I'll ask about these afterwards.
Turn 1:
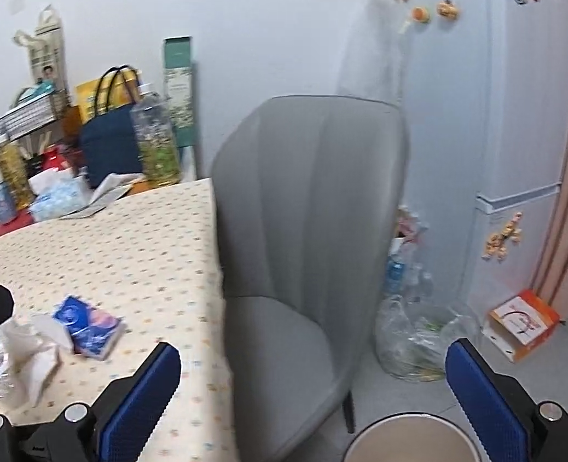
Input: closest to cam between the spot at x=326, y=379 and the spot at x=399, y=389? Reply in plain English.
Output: The spot at x=326, y=379 is the nearer one.
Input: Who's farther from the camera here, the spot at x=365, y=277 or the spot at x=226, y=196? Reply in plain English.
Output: The spot at x=226, y=196 is farther.
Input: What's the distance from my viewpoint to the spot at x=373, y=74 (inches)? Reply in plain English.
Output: The camera is 42.6 in from the spot at x=373, y=74.
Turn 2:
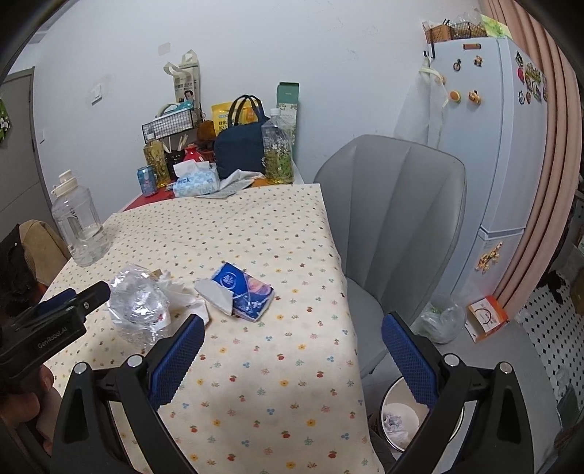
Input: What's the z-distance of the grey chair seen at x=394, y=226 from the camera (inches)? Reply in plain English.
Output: The depth is 22.0 in.
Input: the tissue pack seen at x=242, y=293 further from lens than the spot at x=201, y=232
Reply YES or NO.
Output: NO
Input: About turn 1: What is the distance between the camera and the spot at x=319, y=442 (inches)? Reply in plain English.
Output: 33.4 in.
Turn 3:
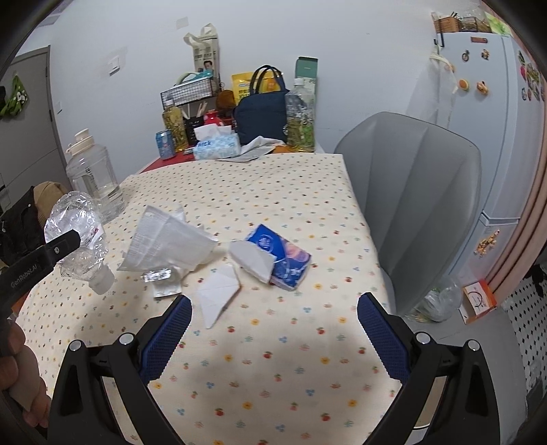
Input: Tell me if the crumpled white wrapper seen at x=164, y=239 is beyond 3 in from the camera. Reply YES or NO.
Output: YES
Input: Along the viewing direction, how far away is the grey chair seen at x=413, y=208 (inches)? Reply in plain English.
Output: Somewhere near 18.7 in.
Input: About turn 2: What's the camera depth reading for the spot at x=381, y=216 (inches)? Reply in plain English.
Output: Approximately 23.6 in.
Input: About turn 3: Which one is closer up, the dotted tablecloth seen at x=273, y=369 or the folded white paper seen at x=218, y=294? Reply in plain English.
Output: Going with the dotted tablecloth.
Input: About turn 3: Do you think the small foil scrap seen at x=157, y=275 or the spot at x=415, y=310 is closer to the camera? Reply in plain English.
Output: That's the small foil scrap seen at x=157, y=275.
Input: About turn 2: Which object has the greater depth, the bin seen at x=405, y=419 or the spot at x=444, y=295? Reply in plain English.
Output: The spot at x=444, y=295 is further.
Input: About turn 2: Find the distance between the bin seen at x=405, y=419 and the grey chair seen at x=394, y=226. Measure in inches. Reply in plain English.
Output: Just about 24.9 in.
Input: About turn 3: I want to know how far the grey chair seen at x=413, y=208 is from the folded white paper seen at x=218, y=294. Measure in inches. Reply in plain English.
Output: Estimated: 20.6 in.
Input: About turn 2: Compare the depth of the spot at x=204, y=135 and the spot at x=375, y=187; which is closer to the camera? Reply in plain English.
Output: The nearer one is the spot at x=375, y=187.
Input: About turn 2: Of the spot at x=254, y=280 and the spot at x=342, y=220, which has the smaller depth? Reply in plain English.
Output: the spot at x=254, y=280
